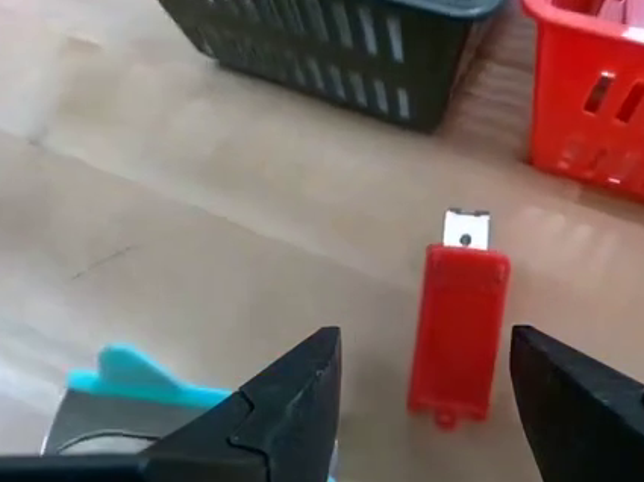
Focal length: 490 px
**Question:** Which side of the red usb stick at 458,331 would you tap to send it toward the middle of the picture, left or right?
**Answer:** right

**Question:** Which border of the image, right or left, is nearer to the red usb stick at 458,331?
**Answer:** right

